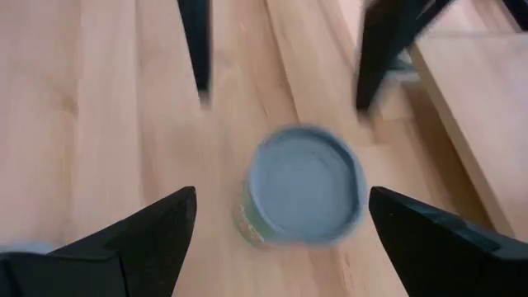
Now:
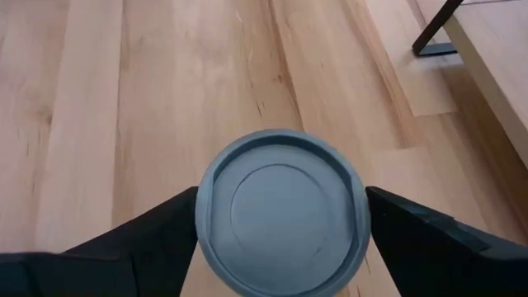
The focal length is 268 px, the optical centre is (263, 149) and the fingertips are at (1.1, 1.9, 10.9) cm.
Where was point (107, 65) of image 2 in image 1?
[124, 64]
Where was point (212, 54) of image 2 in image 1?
[221, 60]
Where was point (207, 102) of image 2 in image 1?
[219, 103]
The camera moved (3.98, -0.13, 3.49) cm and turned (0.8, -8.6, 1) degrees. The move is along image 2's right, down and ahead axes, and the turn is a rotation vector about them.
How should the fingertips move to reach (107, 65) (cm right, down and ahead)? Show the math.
In image 1: (124, 64)
Lens distortion: small
Without the rotation = (124, 64) rotated by (-0.8, 8.6, -1) degrees = (171, 75)
Parallax in x = 171 - 107 = 64 px
Pixels from centre = 171 - 263 = -92 px
Depth = (focal length * move right - pixels from centre * move ahead) / parallax = (268 * 3.98 - (-92) * 3.49) / 64 = (1066.64 - (-321.08)) / 64 = 1387.72 / 64 = 21.7 cm
Right of the camera = (x - centre x) * depth / focal length = (107 - 263) * 21.7 / 268 = -12.6 cm
Down from the camera = (y - centre y) * depth / focal length = (65 - 149) * 21.7 / 268 = -6.8 cm
Offset = (right, down, depth) - fingertips = (-12.6, -6.8, 21.7) - (1.1, 1.9, 10.9) = (-13.7, -8.7, 10.8) cm
Would the fingertips close on that exact spot? no
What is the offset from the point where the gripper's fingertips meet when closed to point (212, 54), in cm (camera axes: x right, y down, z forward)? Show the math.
In image 1: (221, 60)
Lens distortion: small
Without the rotation = (221, 60) rotated by (-0.8, 8.6, -1) degrees = (260, 66)
Parallax in x = 260 - 212 = 48 px
Pixels from centre = 260 - 263 = -3 px
Depth = (focal length * move right - pixels from centre * move ahead) / parallax = (268 * 3.98 - (-3) * 3.49) / 48 = (1066.64 - (-10.47)) / 48 = 1077.11 / 48 = 22.4 cm
Right of the camera = (x - centre x) * depth / focal length = (212 - 263) * 22.4 / 268 = -4.3 cm
Down from the camera = (y - centre y) * depth / focal length = (54 - 149) * 22.4 / 268 = -7.9 cm
Offset = (right, down, depth) - fingertips = (-4.3, -7.9, 22.4) - (1.1, 1.9, 10.9) = (-5.4, -9.8, 11.5) cm
Would the fingertips close on that exact spot? no
